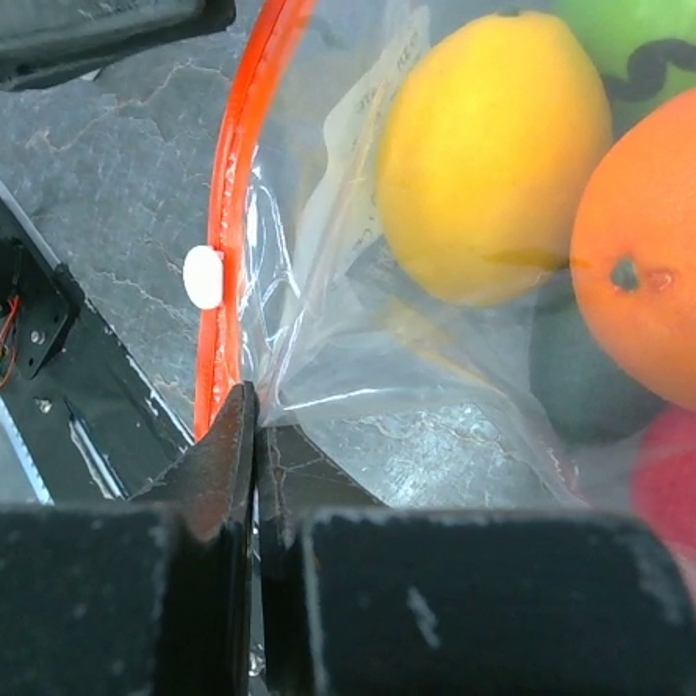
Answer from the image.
Q: How far forward of the tool tip is the yellow fruit, along the tool axis, in centimeters?
A: 6.1 cm
Q: Is the gripper's aim off the yellow fruit by no more than 4 cm?
A: No
